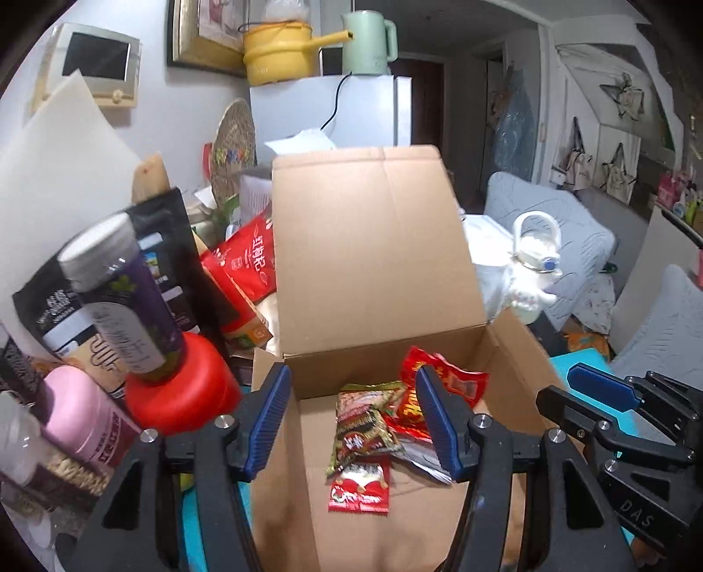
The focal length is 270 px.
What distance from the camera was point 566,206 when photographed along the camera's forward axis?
473mm

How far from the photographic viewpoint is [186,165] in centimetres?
50.1

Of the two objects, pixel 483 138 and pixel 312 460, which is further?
pixel 483 138

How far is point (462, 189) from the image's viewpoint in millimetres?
2887

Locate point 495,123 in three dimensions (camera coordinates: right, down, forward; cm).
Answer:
(111.9, -134.4, 153.7)

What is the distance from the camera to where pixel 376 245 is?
0.948ft

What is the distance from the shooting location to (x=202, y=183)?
584 mm

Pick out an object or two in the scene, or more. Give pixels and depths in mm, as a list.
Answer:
- green-and-red packet (365,423): 225 mm
- cardboard box (514,348): 242 mm

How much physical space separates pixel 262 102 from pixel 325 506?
0.952 metres

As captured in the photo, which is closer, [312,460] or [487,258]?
[312,460]

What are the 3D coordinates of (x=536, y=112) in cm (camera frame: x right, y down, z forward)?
(124.1, -123.7, 115.1)

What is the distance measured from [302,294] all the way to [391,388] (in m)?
0.132

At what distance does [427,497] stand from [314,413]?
0.163 m

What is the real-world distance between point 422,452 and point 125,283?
0.914 ft

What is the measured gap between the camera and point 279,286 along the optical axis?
0.889 feet

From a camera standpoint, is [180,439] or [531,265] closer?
[180,439]

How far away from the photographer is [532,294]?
353 millimetres

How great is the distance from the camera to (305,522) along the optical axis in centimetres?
17.1
